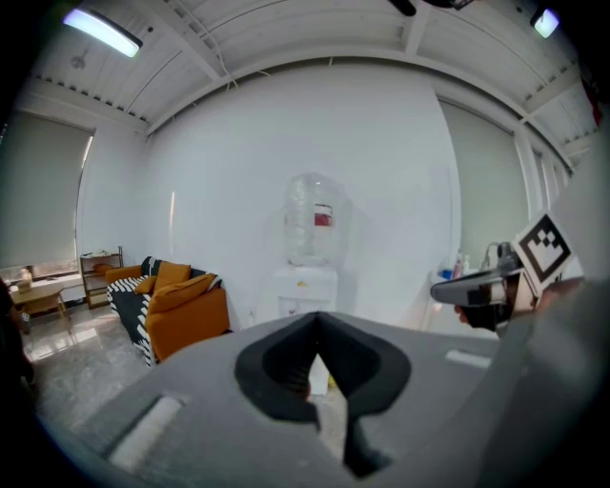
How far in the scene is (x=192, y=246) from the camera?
4.303 feet

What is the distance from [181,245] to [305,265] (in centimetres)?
158.7

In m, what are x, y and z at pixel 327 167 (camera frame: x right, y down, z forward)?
(0.126, -0.565, 1.012)

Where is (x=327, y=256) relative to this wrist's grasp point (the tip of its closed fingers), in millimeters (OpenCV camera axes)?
(113, 55, 916)

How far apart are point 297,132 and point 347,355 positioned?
1410 mm

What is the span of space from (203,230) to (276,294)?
1134mm

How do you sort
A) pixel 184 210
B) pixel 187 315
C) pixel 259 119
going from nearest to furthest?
pixel 187 315 < pixel 259 119 < pixel 184 210

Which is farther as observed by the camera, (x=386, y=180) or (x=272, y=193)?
(x=272, y=193)

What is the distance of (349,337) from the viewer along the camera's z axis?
70 millimetres

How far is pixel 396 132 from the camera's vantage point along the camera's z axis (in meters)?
0.892

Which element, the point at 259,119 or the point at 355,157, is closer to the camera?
the point at 355,157

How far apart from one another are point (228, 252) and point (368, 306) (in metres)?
1.262

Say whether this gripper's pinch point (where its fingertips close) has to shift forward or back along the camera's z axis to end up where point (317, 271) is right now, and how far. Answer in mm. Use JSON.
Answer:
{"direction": "forward", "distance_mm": 681}

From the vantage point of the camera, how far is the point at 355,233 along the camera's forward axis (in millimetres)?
986

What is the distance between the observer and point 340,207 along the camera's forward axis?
3.284 ft

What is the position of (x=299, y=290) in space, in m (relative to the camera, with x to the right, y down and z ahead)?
(-0.056, 0.248, 0.715)

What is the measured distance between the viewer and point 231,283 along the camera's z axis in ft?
3.948

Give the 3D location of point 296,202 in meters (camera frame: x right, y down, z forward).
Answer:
(-0.073, -0.210, 0.747)

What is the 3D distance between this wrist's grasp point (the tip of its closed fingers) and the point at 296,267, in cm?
70.0

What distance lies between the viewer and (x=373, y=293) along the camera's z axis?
0.974 meters

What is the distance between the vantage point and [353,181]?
977 mm

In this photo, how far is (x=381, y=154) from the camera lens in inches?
36.50

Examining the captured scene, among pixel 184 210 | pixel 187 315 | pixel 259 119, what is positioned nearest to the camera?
pixel 187 315

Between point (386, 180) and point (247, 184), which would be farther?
point (247, 184)

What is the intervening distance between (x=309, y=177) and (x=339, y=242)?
19.29 inches

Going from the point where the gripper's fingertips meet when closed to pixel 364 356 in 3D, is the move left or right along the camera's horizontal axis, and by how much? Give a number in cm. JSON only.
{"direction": "right", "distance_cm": 1.9}

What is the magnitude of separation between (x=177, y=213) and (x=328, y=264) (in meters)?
1.855
